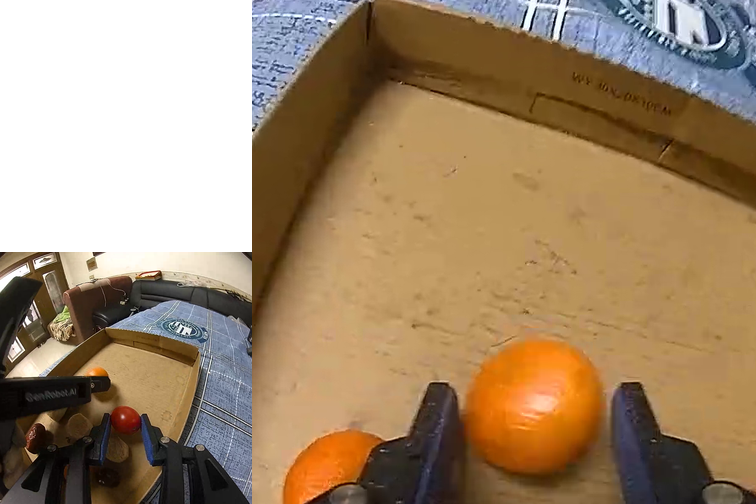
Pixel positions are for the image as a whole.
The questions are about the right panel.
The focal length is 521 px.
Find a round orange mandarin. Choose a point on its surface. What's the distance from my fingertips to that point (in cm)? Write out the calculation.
Where the fingertips would meet: pixel (535, 396), depth ≈ 13.1 cm
Round orange mandarin: pixel (533, 408), depth ≈ 11.9 cm
Forward = object depth − fingertip depth = 11.9 − 13.1 = -1.2 cm
Right of the fingertips ≈ 0.0 cm
Down from the fingertips ≈ 0.0 cm
Distance = √(forward² + right² + down²) = √((-1.2)² + 0.0² + 0.0²) = 1.2 cm
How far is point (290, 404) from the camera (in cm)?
12.6
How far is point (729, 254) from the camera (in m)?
0.205
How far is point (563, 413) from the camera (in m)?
0.119
